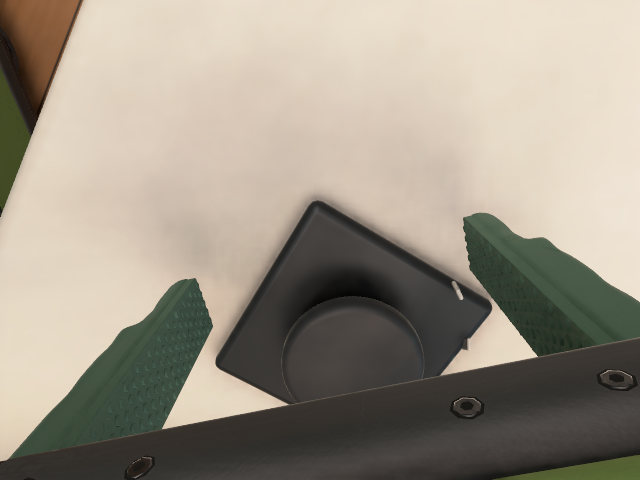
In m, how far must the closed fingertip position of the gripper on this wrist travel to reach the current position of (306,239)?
0.03

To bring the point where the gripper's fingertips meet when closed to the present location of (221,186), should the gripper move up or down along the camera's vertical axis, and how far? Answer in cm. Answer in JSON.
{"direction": "up", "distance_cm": 3.9}

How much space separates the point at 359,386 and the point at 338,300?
0.04 metres

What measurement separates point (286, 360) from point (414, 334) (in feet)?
0.19

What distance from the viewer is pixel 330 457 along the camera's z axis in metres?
0.06

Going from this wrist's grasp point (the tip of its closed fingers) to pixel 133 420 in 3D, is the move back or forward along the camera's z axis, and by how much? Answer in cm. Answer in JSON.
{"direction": "back", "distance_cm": 6.4}

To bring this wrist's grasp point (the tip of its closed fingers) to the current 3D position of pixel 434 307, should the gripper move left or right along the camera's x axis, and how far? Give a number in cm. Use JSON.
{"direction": "right", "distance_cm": 5.0}

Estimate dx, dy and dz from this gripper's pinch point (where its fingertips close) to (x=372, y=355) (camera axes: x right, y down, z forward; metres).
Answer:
(0.018, 0.036, 0.009)

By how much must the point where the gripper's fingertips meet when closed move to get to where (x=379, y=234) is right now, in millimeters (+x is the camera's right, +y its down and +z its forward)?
(24, -17, 30)

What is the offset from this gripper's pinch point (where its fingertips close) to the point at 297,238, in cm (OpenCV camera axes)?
(-1.5, -1.5, 2.1)

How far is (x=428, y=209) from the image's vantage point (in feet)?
0.69

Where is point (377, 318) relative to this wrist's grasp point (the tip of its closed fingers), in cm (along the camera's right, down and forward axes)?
(1.9, 1.9, 0.3)

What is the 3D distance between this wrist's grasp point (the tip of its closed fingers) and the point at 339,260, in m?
0.02

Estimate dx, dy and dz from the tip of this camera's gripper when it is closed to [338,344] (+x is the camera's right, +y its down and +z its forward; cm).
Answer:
(0.3, 3.1, 0.8)

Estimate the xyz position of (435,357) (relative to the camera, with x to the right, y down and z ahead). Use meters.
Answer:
(0.058, 0.059, 0.224)

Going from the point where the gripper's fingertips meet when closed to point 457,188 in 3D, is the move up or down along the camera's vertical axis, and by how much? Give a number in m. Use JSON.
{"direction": "up", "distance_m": 0.038}

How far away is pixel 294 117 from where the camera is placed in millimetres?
198

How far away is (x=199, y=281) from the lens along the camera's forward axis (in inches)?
8.82

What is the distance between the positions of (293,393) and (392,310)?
0.192 ft

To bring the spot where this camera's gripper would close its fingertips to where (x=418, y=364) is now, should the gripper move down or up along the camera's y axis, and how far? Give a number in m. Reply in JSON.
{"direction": "down", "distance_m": 0.040}
